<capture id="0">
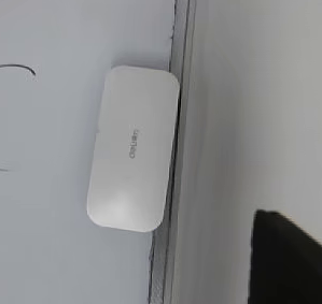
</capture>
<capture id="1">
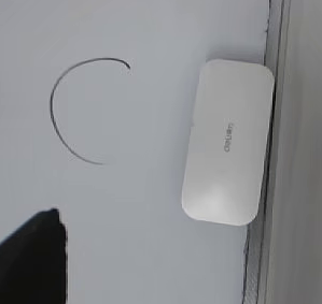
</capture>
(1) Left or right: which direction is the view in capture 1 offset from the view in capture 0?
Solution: Left.
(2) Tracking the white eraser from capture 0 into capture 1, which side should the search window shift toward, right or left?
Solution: Right.
